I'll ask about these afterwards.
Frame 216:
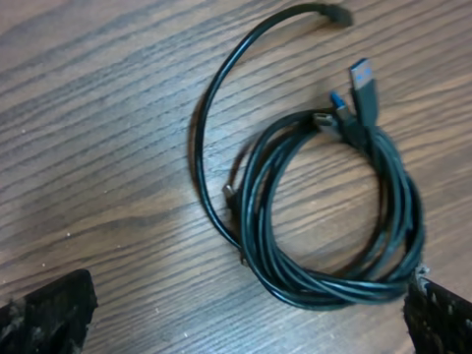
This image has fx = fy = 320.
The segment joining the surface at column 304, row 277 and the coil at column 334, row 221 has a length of 0.045 meters.
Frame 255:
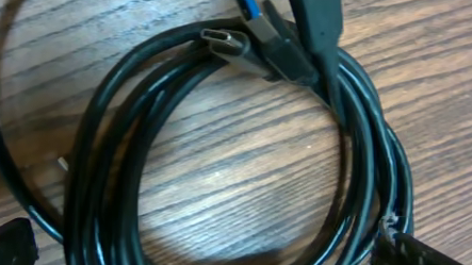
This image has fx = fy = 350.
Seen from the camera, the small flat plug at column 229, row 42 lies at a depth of 0.100 meters.
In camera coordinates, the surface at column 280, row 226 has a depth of 0.148 meters.
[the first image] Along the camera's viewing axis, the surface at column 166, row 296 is 0.188 meters out.
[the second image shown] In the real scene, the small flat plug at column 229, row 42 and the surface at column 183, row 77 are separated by 0.026 meters, point to point.
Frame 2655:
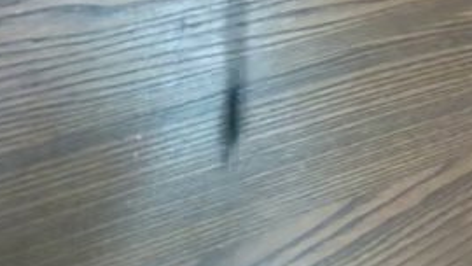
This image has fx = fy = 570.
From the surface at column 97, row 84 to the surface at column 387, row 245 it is 0.206 meters.
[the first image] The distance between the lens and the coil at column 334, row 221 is 0.212 meters.
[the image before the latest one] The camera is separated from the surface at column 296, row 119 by 0.144 meters.
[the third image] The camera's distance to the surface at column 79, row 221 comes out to 0.339 meters.
